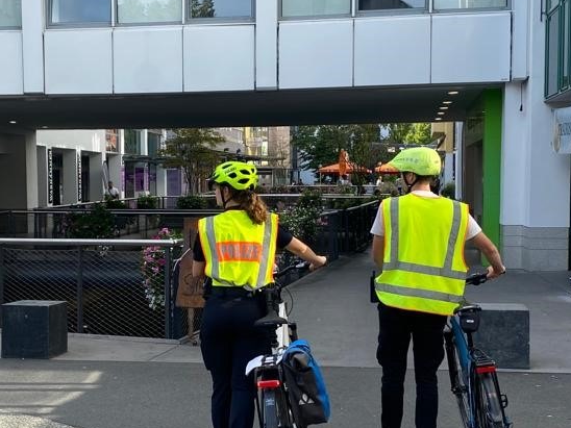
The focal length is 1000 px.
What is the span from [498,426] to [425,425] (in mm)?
638

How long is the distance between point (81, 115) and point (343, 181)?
1493 inches

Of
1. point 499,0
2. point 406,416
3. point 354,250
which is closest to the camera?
point 406,416

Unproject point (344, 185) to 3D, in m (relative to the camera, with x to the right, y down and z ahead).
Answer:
(3.05, -1.46, 53.11)

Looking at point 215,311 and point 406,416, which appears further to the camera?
point 406,416

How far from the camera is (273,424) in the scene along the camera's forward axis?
484 centimetres

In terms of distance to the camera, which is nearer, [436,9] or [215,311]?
[215,311]

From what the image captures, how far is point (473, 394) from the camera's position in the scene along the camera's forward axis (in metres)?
5.30

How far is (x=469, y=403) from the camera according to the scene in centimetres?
540

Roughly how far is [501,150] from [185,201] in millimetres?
14597

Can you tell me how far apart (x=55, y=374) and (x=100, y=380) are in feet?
1.82

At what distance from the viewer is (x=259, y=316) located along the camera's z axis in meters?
5.36

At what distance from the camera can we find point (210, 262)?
211 inches

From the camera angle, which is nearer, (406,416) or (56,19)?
(406,416)

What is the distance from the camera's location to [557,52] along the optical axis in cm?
1718

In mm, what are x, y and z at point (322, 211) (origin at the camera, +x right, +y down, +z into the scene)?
(742, -39, 20530)

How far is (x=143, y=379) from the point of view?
8.54 metres

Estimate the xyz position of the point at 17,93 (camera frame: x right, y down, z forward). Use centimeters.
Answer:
(-550, -249, 2033)

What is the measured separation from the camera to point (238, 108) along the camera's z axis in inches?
961

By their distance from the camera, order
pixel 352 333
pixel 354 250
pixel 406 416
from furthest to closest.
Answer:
pixel 354 250
pixel 352 333
pixel 406 416

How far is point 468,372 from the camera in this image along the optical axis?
535cm

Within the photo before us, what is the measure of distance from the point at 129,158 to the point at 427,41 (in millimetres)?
44652

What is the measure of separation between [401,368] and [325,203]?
19.5 meters
